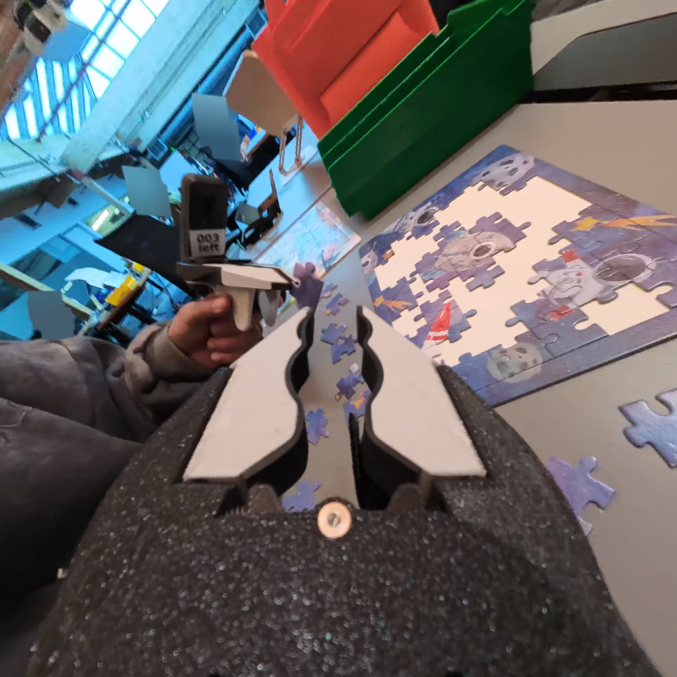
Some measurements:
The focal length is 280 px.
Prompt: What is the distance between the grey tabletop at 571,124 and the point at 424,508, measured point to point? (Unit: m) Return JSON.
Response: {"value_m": 0.408}

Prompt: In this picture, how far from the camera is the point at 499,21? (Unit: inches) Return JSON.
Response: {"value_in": 12.4}

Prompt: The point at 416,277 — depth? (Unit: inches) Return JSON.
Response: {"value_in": 12.3}

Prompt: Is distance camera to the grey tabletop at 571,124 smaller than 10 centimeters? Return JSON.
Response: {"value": false}

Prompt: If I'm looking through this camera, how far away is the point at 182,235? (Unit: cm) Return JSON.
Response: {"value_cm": 30.2}

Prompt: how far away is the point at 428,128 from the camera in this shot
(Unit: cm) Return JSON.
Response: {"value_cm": 37.7}

